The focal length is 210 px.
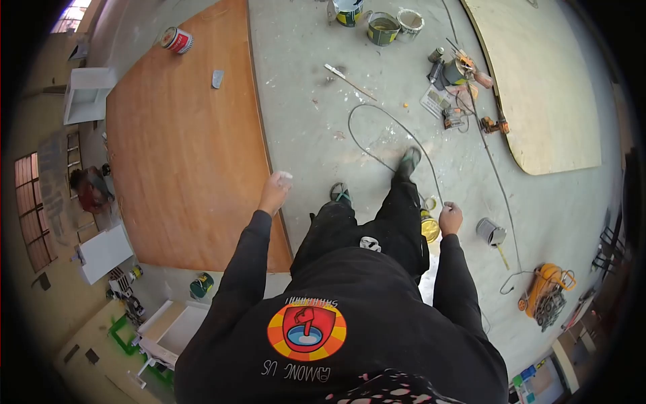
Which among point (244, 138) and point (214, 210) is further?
point (214, 210)

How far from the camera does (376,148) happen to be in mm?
1197

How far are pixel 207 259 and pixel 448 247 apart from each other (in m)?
1.515

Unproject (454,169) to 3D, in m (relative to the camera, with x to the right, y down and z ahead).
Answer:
(0.858, -0.202, 1.137)

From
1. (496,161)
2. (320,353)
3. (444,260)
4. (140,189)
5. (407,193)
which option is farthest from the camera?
(140,189)

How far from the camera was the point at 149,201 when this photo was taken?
123.5 cm

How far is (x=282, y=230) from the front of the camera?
1203 millimetres

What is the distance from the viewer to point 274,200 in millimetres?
524

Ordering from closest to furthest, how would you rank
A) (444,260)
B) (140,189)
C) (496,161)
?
(444,260), (496,161), (140,189)

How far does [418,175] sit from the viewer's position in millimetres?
1184

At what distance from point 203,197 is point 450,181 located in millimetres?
1602

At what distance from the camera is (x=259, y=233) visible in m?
0.480

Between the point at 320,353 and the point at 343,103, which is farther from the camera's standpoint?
the point at 343,103

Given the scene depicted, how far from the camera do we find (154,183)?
1186mm

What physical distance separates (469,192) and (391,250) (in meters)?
1.049

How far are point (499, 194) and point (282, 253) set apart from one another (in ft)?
5.171

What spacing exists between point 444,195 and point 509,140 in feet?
2.147

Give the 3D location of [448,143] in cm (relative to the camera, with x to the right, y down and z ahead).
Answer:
(79.9, -36.0, 110.4)

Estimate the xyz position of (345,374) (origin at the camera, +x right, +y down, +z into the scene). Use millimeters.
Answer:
(22, 164, 144)

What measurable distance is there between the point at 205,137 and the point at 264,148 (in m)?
0.402

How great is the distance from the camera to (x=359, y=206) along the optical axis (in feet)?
4.226

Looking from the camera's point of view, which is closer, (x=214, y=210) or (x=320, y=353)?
(x=320, y=353)

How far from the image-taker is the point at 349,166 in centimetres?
124.6
